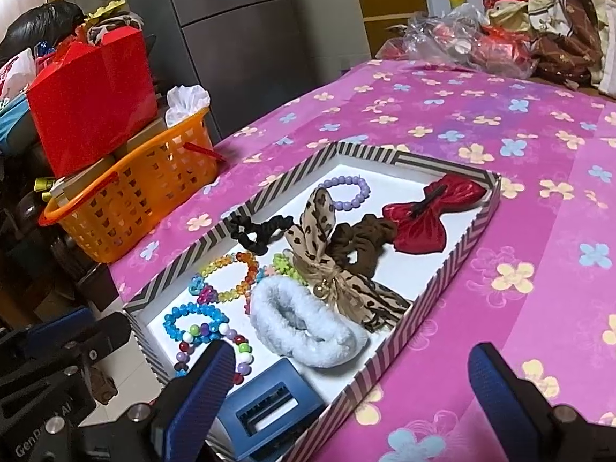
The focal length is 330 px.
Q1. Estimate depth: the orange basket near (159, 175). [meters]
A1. ~0.419 m

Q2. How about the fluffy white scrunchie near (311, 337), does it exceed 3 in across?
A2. no

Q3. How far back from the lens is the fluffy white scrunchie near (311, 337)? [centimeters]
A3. ~20.7 cm

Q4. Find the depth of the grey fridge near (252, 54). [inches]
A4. ~43.4 in

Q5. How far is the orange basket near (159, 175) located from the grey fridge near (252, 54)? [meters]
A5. ~0.975 m

